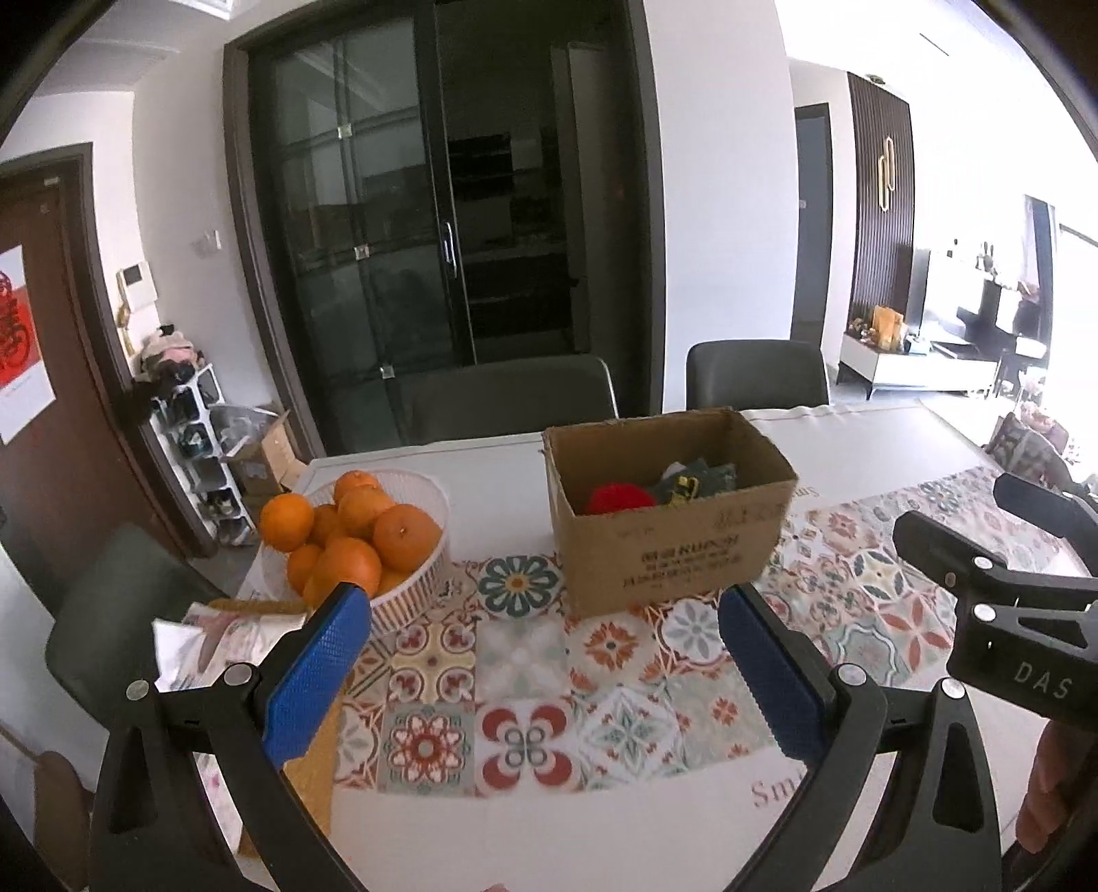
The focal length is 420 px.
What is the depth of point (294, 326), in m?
1.459
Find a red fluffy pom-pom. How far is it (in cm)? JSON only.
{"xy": [615, 497], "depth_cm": 43.7}
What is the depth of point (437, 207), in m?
1.268
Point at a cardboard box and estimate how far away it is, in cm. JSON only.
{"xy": [661, 552], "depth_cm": 38.2}
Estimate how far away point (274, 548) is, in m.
0.445
